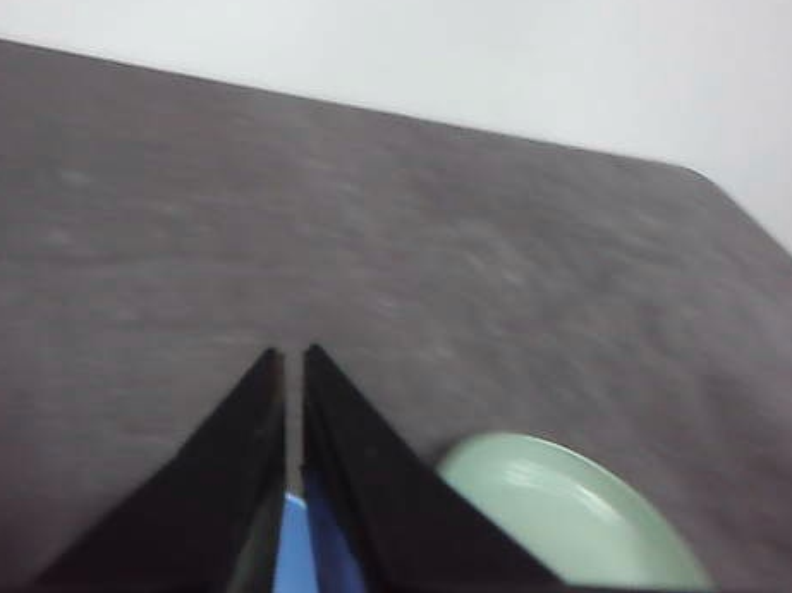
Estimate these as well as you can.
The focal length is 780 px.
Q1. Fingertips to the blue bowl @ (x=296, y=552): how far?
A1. 304mm

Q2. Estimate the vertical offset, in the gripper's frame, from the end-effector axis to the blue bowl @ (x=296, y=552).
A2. down: 235mm

